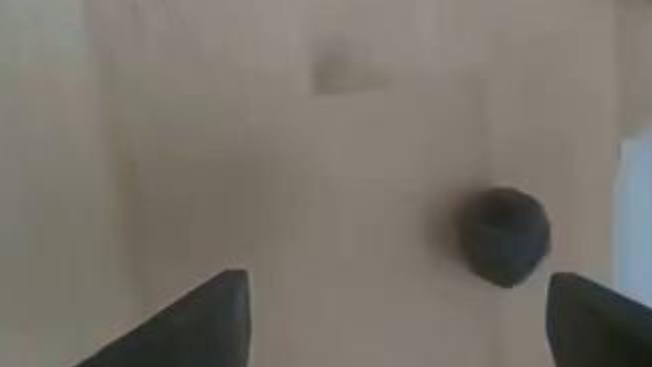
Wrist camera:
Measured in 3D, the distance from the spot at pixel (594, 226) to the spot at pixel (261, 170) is 101 millimeters.
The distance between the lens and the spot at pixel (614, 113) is 186 millimeters.
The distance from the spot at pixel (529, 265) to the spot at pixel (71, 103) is 113 millimeters.
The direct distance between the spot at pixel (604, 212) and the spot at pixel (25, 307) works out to 151 millimeters.
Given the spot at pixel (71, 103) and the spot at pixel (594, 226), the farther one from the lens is the spot at pixel (594, 226).
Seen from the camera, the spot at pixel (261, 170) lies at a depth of 146 millimeters.
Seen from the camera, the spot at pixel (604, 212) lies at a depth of 187 millimeters.
